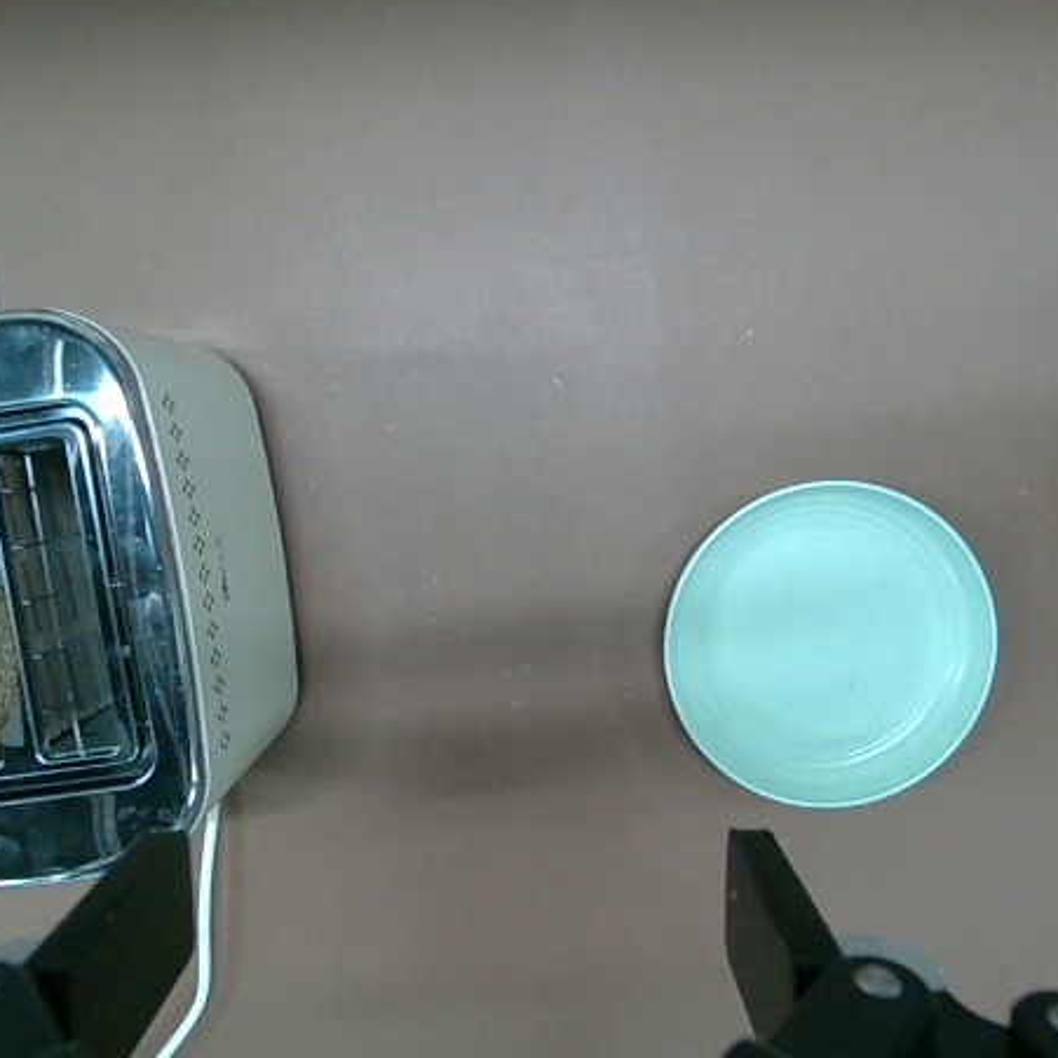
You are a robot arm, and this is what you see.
For the longest reach from an image edge to the toaster, should the arm enter from the left or right edge?
1) right
2) left
1
Suppose the toaster and a cup placed at the exact middle of the image trade positions. Which way does the cup travel, left or right?
1) left
2) right
1
